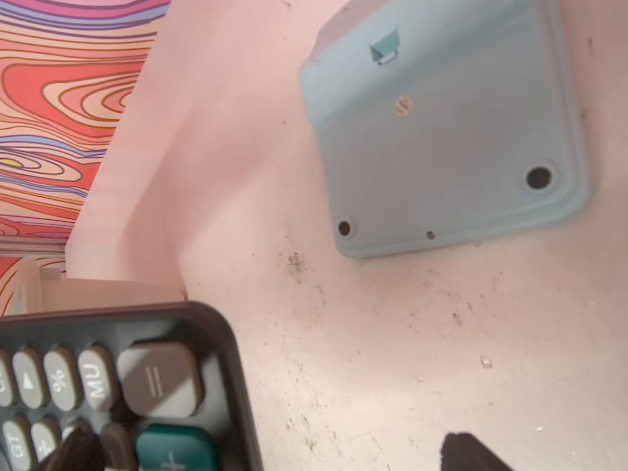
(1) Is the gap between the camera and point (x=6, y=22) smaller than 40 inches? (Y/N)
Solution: Y.
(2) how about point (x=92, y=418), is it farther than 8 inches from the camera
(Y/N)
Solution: N.
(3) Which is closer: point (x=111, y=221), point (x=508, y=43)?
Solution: point (x=508, y=43)
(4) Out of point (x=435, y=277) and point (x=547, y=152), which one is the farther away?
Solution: point (x=435, y=277)
